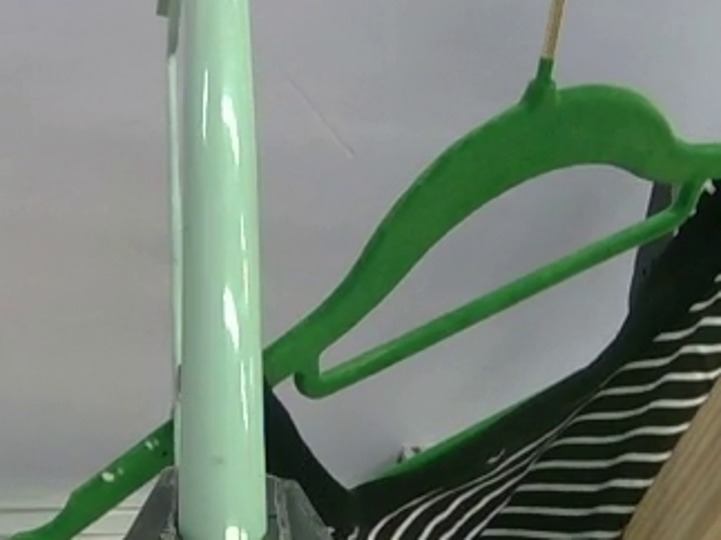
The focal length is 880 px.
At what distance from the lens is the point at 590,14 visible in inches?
26.66

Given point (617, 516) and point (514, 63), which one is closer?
point (617, 516)

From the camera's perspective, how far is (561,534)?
0.977 feet

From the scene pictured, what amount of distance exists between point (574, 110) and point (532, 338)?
0.62m

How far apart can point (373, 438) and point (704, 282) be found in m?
0.58

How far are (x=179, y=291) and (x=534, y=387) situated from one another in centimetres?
78.6

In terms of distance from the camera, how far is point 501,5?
0.65m

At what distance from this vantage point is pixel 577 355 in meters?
0.87

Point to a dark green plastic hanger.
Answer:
(603, 126)

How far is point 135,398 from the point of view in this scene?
73.5 centimetres

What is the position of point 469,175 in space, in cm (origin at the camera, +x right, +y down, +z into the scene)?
(2.7, -2.4, 23.6)

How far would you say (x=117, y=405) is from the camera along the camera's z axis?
0.73 meters

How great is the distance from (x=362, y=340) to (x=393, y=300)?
1.87 inches

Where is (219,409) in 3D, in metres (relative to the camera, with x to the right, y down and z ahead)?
(-0.019, 0.019, 0.116)

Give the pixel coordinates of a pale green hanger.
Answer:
(215, 197)

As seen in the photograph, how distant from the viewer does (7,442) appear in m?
0.72

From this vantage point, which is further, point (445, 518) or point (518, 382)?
point (518, 382)

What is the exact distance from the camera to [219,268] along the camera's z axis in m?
0.13

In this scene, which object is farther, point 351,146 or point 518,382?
point 518,382
